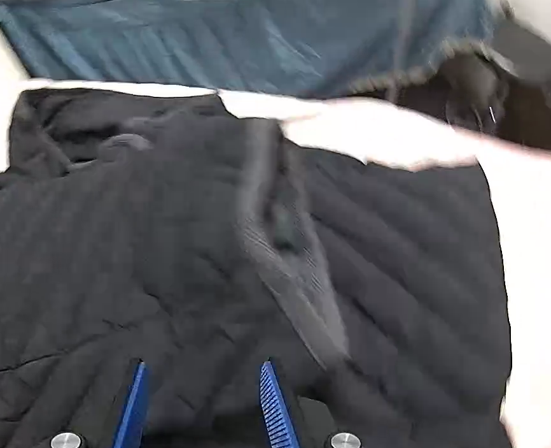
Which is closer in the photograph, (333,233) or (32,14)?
(333,233)

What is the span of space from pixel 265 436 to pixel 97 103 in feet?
1.015

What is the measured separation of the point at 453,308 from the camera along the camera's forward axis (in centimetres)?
18.7

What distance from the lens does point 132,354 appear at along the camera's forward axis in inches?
7.09

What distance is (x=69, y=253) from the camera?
0.203 meters

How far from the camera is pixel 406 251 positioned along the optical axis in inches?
7.81

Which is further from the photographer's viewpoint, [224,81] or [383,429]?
[224,81]

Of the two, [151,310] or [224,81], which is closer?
[151,310]

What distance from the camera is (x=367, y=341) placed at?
0.187 metres

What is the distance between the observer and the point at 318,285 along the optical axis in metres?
0.194

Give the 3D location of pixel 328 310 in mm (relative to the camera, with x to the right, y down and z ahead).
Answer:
(27, 42, 190)

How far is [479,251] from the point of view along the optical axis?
0.652ft

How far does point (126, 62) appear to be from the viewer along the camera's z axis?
3.644 ft

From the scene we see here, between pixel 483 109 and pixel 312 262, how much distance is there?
1216mm

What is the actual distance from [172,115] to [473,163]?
21.6 centimetres

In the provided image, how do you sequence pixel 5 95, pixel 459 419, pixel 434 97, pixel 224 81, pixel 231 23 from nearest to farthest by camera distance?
pixel 459 419, pixel 5 95, pixel 231 23, pixel 224 81, pixel 434 97

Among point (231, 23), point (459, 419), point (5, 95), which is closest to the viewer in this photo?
point (459, 419)

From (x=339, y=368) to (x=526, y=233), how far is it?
0.651ft

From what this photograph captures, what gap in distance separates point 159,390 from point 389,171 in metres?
0.174

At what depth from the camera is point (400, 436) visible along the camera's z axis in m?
0.174

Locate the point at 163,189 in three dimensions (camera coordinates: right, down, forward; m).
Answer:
(-0.064, -0.021, 0.223)

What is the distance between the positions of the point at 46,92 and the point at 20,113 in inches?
1.63

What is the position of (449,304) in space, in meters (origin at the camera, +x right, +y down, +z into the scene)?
(0.092, 0.039, 0.188)
